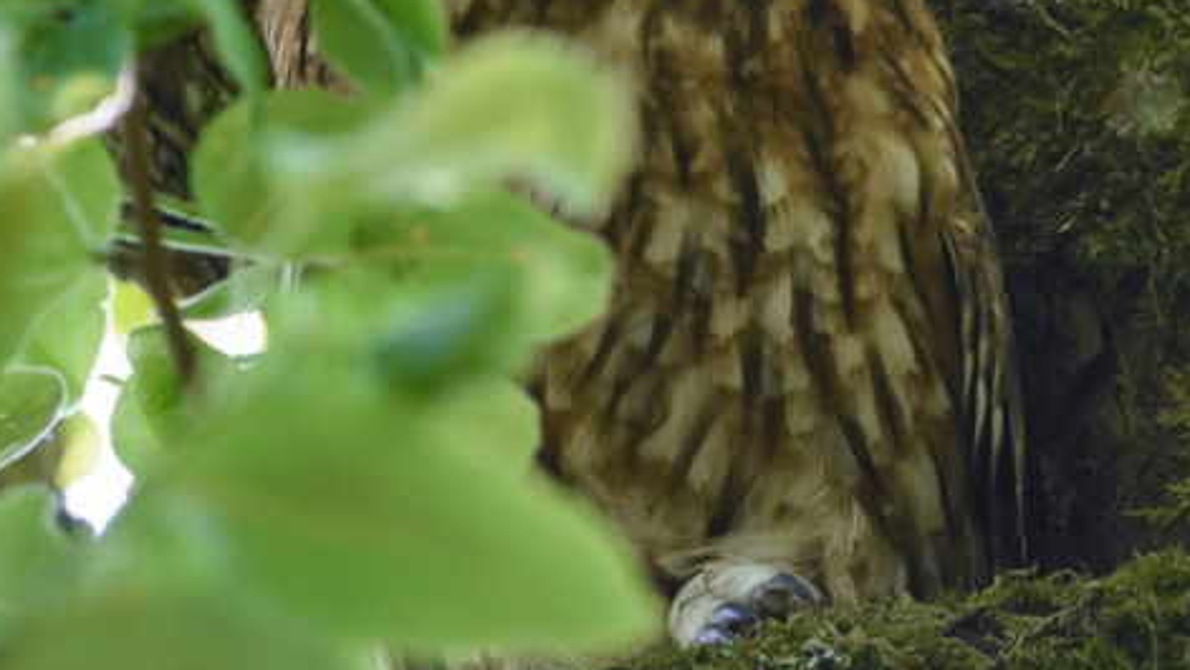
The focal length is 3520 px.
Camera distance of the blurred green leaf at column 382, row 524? Estimated at 40.8 cm.
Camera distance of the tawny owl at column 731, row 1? Estimated at 87.2 cm.
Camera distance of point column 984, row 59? Estimated at 92.5 cm.
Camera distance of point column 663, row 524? Estimated at 86.5 cm.
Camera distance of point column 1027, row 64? Estimated at 91.5 cm.
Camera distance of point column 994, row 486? Estimated at 87.6 cm.
